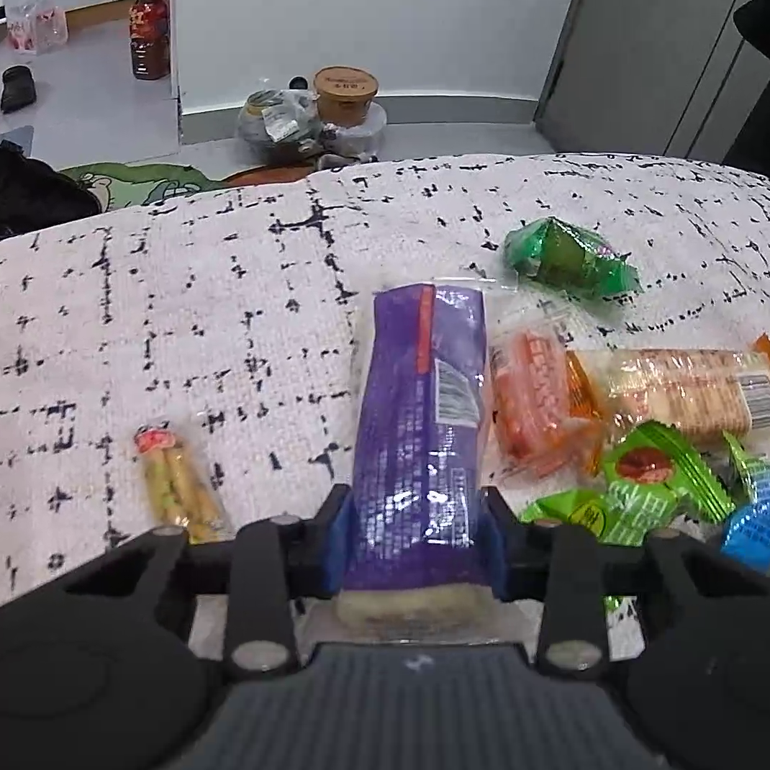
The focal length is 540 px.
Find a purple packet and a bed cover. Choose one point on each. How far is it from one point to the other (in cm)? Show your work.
Purple packet: at (424, 409), depth ≈ 15.4 cm
Bed cover: at (209, 309), depth ≈ 20.6 cm
Offset in the image plane ≈ 9.4 cm
Depth offset = 20.6 - 15.4 = 5.2 cm
Total distance = √(offset in the image plane² + depth offset²) = √(9.4² + 5.2²) = 10.7 cm
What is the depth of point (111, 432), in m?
0.173
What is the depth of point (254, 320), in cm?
20.7
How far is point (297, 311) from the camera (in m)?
0.211
